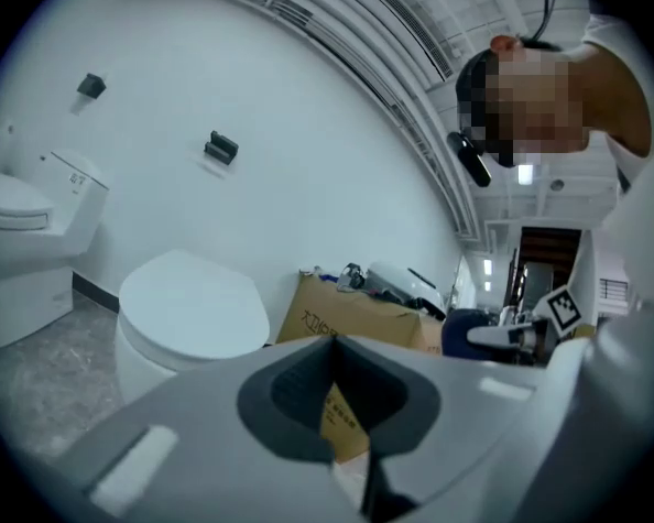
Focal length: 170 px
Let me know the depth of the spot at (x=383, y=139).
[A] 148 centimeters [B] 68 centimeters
A
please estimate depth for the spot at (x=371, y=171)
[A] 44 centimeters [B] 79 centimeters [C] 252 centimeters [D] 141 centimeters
D
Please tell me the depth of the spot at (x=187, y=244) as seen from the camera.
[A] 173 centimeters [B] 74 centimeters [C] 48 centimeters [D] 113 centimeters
B
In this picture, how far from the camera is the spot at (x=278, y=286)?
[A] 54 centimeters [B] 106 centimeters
B
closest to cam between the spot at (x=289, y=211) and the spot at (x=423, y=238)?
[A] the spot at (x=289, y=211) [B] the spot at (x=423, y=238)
A
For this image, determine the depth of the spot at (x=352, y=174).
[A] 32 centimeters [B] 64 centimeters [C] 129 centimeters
C
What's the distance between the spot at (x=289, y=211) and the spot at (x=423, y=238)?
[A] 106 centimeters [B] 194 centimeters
B
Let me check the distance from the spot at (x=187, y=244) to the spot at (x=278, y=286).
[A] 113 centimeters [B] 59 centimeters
B
